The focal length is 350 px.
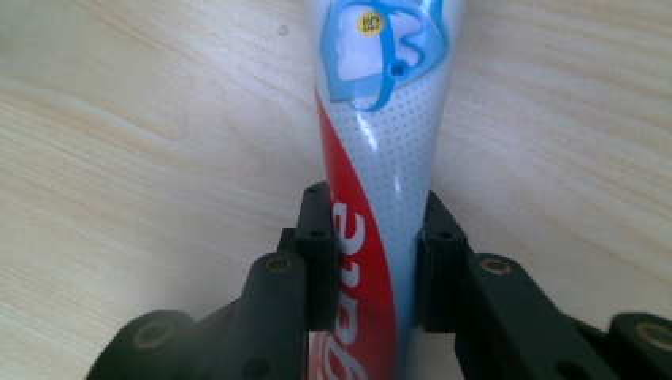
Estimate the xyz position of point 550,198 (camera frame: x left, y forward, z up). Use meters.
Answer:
(-0.071, 0.113, -0.003)

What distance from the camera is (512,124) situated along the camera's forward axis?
0.111 m

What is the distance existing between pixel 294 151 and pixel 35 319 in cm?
11.9

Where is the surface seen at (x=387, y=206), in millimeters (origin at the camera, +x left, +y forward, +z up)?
(-11, 75, -4)

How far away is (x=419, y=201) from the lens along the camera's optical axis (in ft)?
0.252

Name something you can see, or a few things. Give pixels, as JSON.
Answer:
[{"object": "toothpaste tube", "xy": [373, 159]}]

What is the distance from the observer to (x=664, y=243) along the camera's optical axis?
0.111 metres

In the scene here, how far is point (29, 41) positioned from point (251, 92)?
83mm

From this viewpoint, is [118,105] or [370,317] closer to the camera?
[370,317]

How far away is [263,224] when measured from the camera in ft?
0.396

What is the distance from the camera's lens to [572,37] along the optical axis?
0.107 meters

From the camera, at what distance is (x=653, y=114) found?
0.108m

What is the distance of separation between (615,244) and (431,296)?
8.0cm

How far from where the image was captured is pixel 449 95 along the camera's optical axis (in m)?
0.112

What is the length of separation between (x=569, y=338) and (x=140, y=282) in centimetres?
13.1

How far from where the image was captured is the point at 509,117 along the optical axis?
0.111 metres

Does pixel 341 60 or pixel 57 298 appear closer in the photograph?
pixel 341 60
